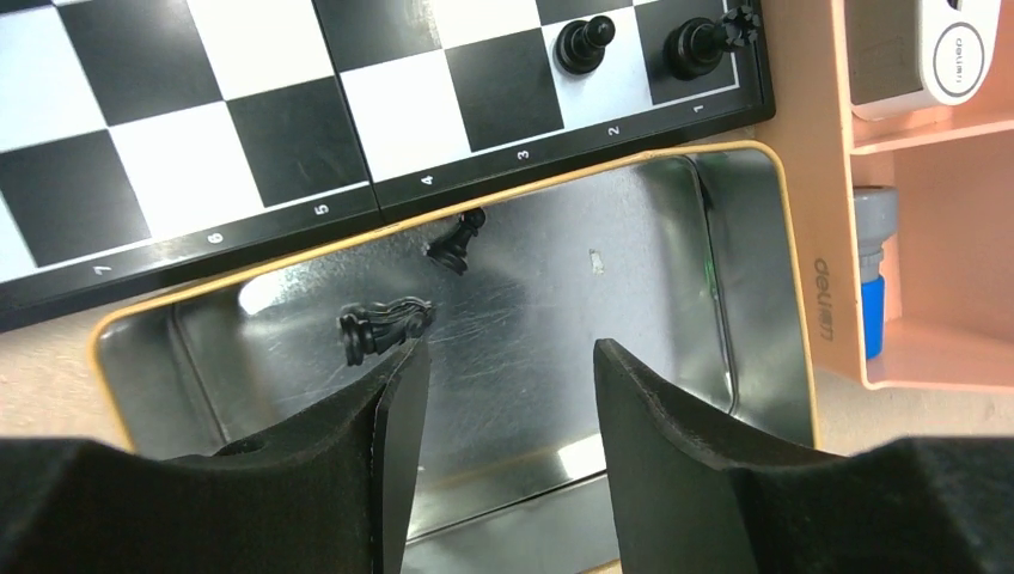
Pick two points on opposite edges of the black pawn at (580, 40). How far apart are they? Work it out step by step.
Real span ≈ 1.5 cm
Endpoints: (562, 31), (605, 52)
Span in the image = √((605 - 562)² + (52 - 31)²) = 48 px
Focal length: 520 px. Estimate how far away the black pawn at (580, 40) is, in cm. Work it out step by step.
Distance = focal length × real span / span in the image = 520 × 1.5 / 48 = 16.2 cm
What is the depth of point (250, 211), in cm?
15.3
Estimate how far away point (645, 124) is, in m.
0.173
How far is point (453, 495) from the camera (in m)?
0.196
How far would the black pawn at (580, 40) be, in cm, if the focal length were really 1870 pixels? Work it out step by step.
Distance = focal length × real span / span in the image = 1870 × 1.5 / 48 = 58.4 cm
